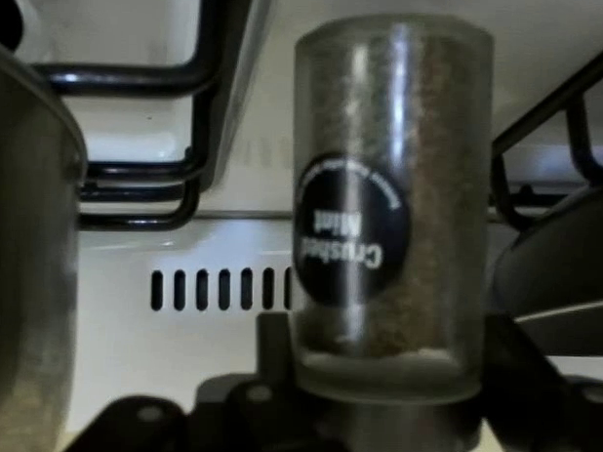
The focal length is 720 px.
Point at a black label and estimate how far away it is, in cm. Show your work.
Pixel: (351, 213)
Opposite edges: (350, 305), (354, 160)
Apparent size = sqrt((354 - 350)^2 + (305 - 160)^2) = 145 px
Real size: about 2.7 cm
Distance from the camera = focal length * real size / apparent size = 720 * 2.7 / 145 = 13.4 cm
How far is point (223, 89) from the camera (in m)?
0.213
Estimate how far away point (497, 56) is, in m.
0.203
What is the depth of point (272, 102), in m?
0.229
